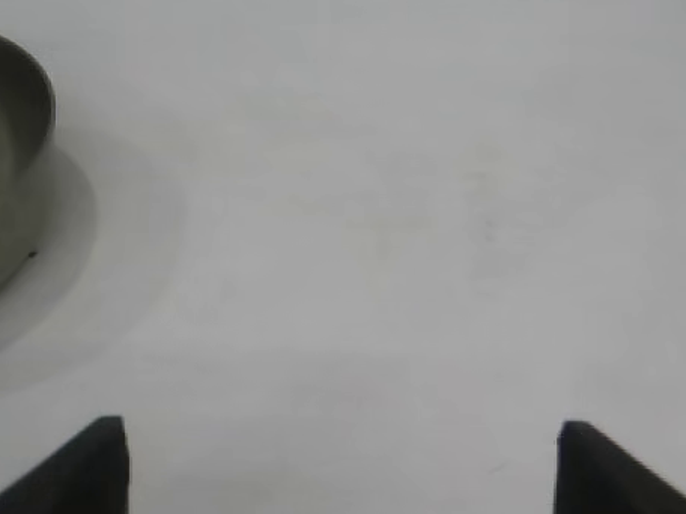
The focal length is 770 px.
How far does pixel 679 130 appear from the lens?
0.52m

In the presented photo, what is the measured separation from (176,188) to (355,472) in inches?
8.65

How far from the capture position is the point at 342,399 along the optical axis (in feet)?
1.25

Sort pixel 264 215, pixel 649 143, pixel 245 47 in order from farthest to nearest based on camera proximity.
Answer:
pixel 245 47, pixel 649 143, pixel 264 215

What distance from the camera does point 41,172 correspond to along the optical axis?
0.41 metres

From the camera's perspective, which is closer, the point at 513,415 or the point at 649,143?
the point at 513,415

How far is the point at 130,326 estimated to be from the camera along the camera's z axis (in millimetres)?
409

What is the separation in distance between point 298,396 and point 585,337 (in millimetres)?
154

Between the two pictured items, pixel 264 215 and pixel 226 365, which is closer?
pixel 226 365

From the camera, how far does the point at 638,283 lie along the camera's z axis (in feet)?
1.41

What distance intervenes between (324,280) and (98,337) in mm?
124

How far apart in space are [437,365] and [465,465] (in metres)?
0.06

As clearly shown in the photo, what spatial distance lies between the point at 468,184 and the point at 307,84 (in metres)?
0.15

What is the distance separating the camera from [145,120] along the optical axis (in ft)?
1.72

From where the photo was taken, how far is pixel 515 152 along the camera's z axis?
50.3 cm

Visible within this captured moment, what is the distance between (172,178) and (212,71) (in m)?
0.12

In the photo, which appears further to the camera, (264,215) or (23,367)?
(264,215)

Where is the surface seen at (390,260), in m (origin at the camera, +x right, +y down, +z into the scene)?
(0.027, 0.002, 0.441)

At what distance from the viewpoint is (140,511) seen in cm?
34.1

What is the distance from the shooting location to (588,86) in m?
0.55

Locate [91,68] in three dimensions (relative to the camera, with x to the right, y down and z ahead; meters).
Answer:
(-0.182, -0.137, 0.566)

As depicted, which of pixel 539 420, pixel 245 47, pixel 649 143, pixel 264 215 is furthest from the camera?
pixel 245 47

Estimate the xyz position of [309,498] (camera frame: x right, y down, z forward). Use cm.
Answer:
(-1.5, 10.9, 34.5)
